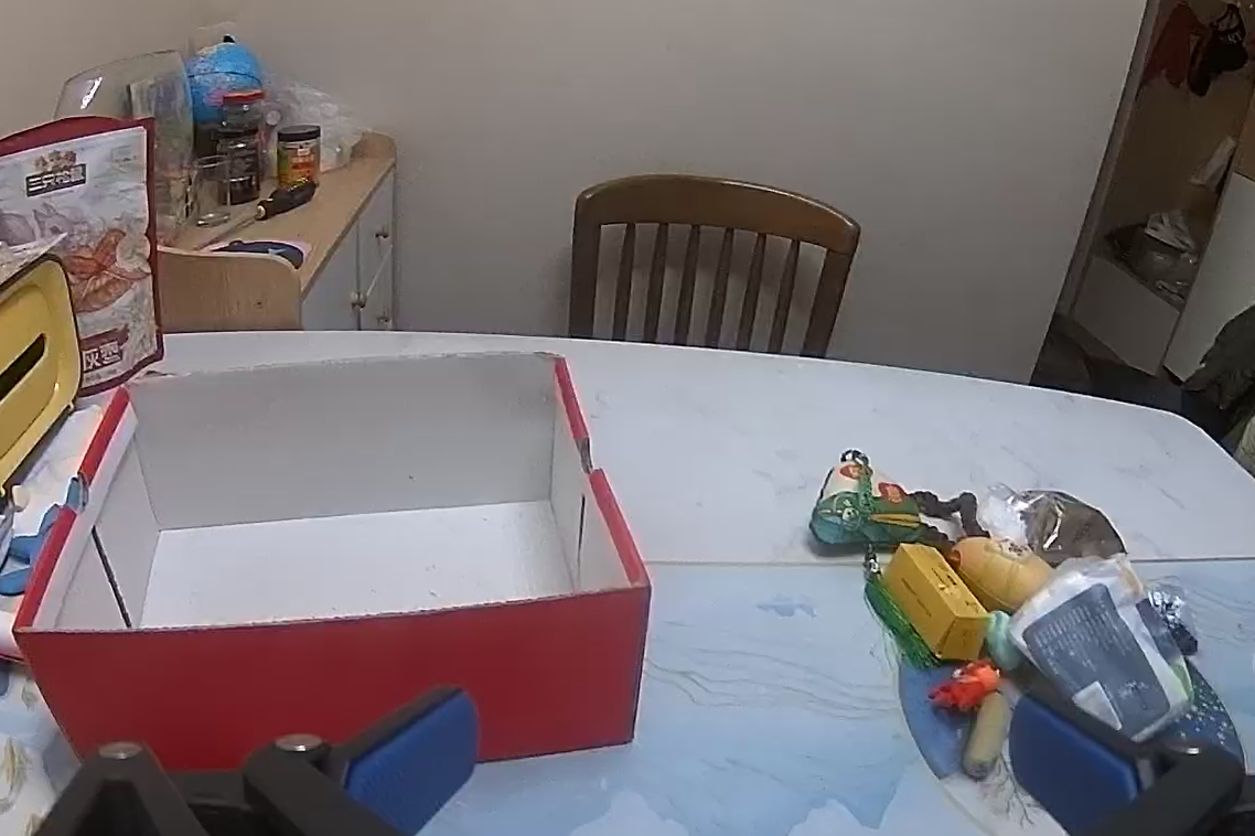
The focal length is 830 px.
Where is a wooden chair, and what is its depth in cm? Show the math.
Pixel: (712, 266)
Opposite edges: (573, 251), (850, 276)
Size in pixels = sqrt((850 - 573)**2 + (276 - 251)**2) = 278 px
Actual size ~ 43.7 cm
Distance = focal length * actual size / size in pixels = 830 * 43.7 / 278 = 130.5 cm
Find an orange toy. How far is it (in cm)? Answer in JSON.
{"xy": [963, 690], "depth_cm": 43.4}
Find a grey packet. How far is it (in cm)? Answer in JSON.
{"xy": [1098, 652], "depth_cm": 44.0}
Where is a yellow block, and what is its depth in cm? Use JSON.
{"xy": [939, 599], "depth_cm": 47.7}
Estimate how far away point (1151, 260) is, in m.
2.801
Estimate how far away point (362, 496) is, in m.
0.479
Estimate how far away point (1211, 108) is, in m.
2.552
